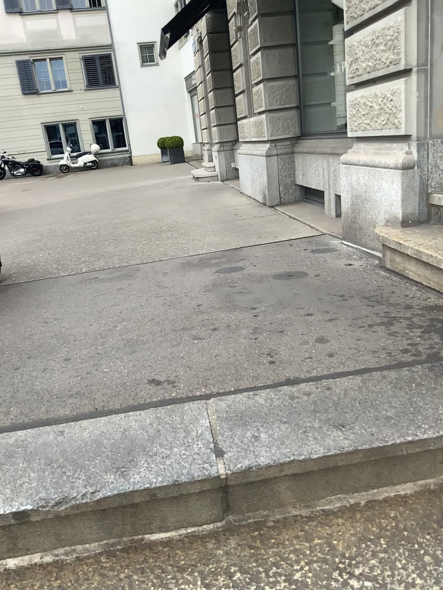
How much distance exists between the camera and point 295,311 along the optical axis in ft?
7.05

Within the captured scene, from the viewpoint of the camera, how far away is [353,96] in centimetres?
310

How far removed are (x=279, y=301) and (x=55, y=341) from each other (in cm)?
102

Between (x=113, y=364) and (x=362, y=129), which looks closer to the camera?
(x=113, y=364)

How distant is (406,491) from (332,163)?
11.1 ft

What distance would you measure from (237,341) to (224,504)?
76 centimetres

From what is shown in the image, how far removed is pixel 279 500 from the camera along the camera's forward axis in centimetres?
121

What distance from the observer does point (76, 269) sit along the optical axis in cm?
379

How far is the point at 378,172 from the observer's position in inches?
112

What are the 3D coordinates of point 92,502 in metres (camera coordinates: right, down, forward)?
(-0.30, 0.50, 1.13)

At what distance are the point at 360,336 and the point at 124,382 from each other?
0.85 m

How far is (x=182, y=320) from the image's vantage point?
7.27 feet

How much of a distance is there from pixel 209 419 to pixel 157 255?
265cm

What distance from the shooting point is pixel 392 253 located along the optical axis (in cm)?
258

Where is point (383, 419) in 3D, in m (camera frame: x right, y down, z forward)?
(0.42, 0.34, 1.26)

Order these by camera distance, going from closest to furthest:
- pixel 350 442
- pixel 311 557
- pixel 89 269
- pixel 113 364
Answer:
1. pixel 311 557
2. pixel 350 442
3. pixel 113 364
4. pixel 89 269

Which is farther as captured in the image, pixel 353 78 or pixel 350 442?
pixel 353 78

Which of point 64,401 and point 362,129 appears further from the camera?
point 362,129

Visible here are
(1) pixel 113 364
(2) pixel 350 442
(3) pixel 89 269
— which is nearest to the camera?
(2) pixel 350 442

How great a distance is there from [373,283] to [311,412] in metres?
1.25

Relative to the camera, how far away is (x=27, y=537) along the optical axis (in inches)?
45.6

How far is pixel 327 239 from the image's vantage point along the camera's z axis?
369 centimetres

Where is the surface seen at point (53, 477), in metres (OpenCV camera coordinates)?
(-0.40, 0.45, 1.18)
